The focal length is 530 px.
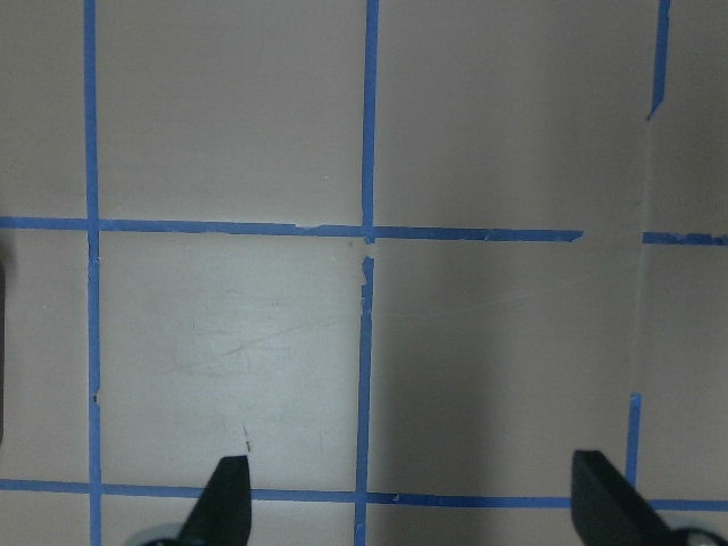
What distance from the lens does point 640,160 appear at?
0.45m

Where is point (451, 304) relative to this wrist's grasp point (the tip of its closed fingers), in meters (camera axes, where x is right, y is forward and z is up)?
(0.061, 0.301, 0.032)

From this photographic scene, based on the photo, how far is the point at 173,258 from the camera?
46.1 cm

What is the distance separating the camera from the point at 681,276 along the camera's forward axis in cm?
45.7

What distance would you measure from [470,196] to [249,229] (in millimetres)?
193

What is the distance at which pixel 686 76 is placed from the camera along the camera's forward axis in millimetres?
444

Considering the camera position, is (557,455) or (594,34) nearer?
(594,34)

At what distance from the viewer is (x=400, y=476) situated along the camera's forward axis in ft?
1.56

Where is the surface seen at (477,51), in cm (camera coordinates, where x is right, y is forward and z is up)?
(9.3, 44.4, 18.8)

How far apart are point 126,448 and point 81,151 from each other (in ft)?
0.87

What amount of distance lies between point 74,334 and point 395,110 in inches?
13.51

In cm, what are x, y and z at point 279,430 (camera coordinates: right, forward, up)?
(-7.9, 47.2, -13.9)

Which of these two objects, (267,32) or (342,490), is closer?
(267,32)

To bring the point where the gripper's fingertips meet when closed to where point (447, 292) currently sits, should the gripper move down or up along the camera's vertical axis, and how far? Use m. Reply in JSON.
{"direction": "up", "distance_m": 0.042}

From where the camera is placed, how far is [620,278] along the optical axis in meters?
0.46

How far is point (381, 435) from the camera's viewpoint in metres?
0.47

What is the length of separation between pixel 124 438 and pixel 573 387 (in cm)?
40.4

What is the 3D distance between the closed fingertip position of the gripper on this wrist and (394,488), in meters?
0.34

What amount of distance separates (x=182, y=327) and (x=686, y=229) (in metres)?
0.45

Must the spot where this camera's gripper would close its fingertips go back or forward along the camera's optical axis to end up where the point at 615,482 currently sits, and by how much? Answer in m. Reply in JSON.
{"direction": "back", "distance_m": 0.036}

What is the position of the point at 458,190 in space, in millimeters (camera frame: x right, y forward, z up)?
(79, 454, 73)

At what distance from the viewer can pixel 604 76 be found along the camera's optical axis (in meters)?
0.45

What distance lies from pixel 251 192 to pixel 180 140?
75 millimetres

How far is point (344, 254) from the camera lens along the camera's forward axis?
45.9 centimetres
